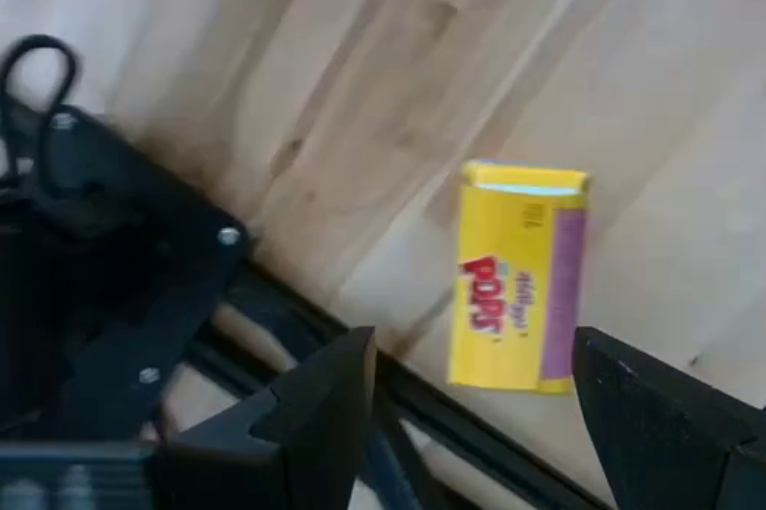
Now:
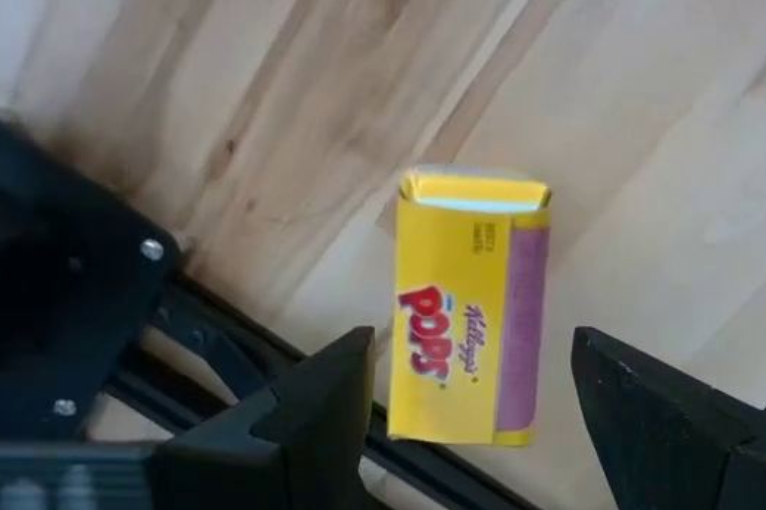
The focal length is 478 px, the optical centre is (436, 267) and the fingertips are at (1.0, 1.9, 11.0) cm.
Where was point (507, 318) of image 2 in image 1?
[552, 283]
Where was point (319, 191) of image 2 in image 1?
[373, 185]
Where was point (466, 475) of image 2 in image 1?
[502, 443]
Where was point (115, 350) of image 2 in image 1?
[192, 325]
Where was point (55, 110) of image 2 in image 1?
[145, 115]
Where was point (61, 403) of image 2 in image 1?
[145, 372]
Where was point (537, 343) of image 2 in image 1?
[575, 306]
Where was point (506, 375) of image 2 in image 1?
[550, 331]
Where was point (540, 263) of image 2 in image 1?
[580, 238]
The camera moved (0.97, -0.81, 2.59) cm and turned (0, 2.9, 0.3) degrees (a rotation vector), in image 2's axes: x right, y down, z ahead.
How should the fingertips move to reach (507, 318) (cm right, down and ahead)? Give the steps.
Match in image 1: (552, 283)
Lens distortion: small
Without the rotation = (552, 283) rotated by (0, -2.9, -0.3) degrees = (527, 282)
Disparity in y = 282 - 318 = -36 px
Pixels from centre = 282 - 267 = 15 px
Depth = (focal length × move down - pixels from centre × move ahead) / disparity = (478 × (-0.81) - 15 × 2.59) / (-36) = (-387.18 - 38.85) / (-36) = -426.03 / (-36) = 11.8 cm
Right of the camera = (x - centre x) × depth / focal length = (507 - 436) × 11.8 / 478 = 1.8 cm
Down from the camera = (y - centre y) × depth / focal length = (318 - 267) × 11.8 / 478 = 1.3 cm
From the fingertips = (right, down, depth) - fingertips = (1.8, 1.3, 11.8) - (1.0, 1.9, 11.0) = (0.8, -0.6, 0.8) cm
Between the fingers? maybe
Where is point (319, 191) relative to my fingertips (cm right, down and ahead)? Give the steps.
Match in image 1: (373, 185)
Lens distortion: small
Without the rotation = (373, 185) rotated by (0, -2.9, -0.3) degrees = (348, 185)
Disparity in x = 348 - 319 = 29 px
Pixels from centre = 348 - 436 = -88 px
Depth = (focal length × move right - pixels from centre × move ahead) / disparity = (478 × 0.97 - (-88) × 2.59) / 29 = (463.66 - (-227.92)) / 29 = 691.58 / 29 = 23.8 cm
Right of the camera = (x - centre x) × depth / focal length = (319 - 436) × 23.8 / 478 = -5.8 cm
Down from the camera = (y - centre y) × depth / focal length = (191 - 267) × 23.8 / 478 = -3.8 cm
From the fingertips = (right, down, depth) - fingertips = (-5.8, -3.8, 23.8) - (1.0, 1.9, 11.0) = (-6.8, -5.7, 12.8) cm
Between the fingers? no
